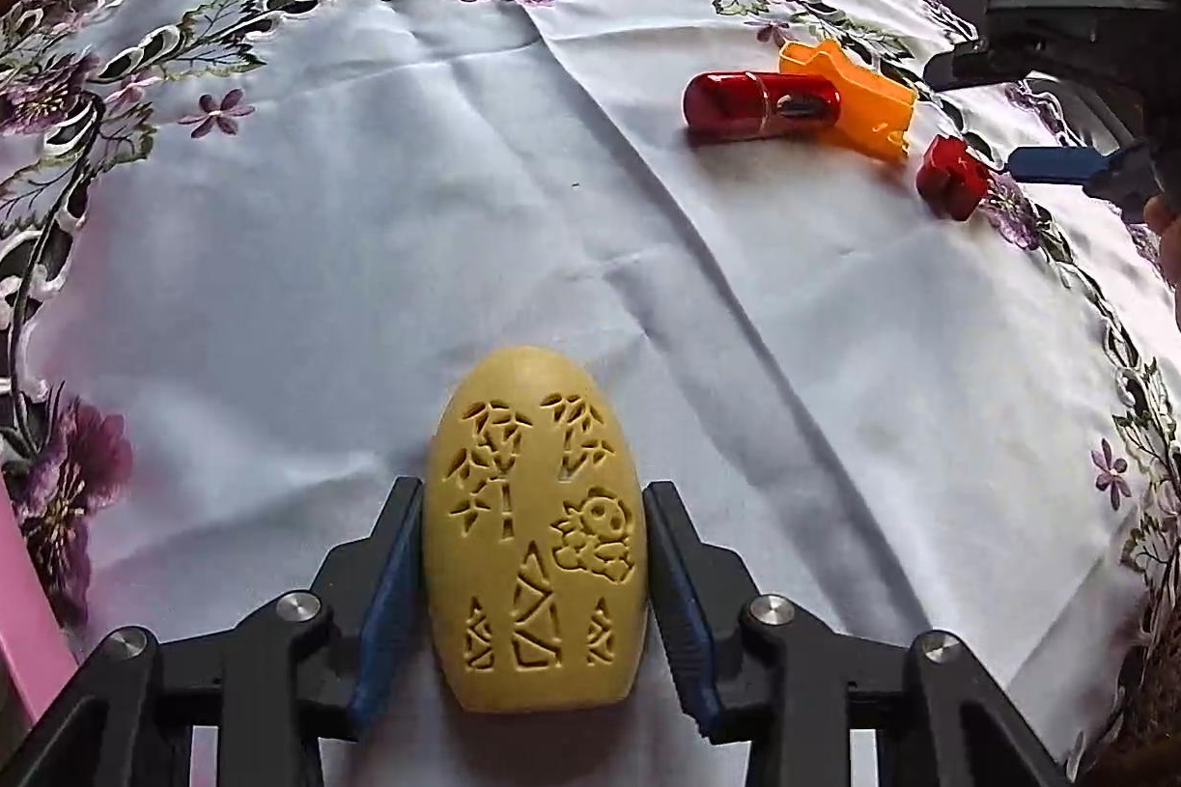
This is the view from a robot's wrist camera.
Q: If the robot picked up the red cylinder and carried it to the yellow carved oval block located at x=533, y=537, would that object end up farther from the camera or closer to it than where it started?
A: closer
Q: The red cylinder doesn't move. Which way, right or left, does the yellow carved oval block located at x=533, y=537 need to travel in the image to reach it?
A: right
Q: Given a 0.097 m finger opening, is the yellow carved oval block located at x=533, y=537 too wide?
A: nope
